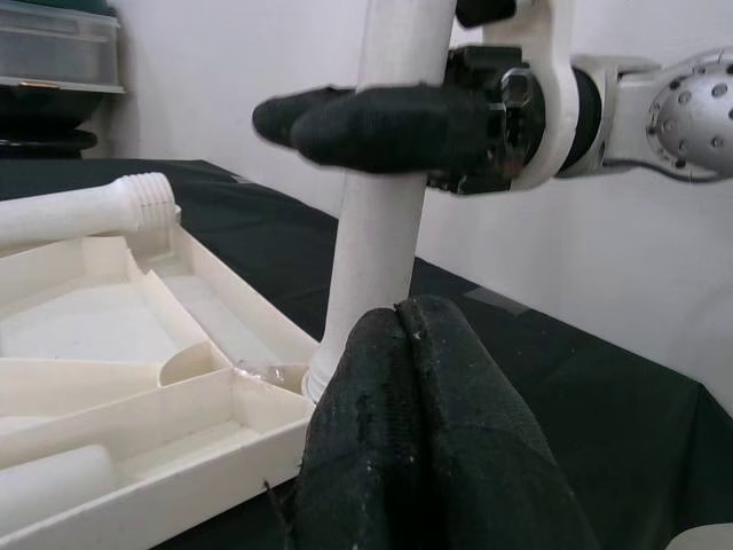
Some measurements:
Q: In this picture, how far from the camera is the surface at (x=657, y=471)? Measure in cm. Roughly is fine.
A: Roughly 28 cm from the viewpoint.
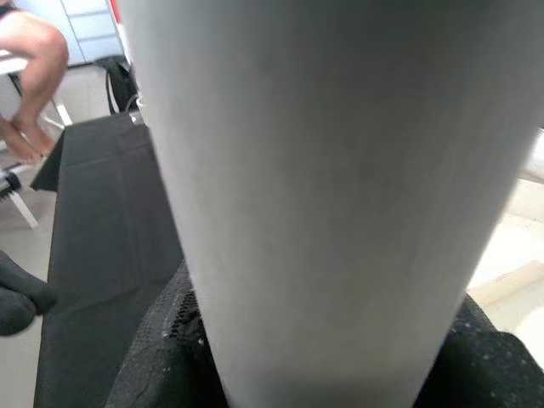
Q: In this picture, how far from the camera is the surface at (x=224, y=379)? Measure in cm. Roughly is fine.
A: Roughly 6 cm from the viewpoint.
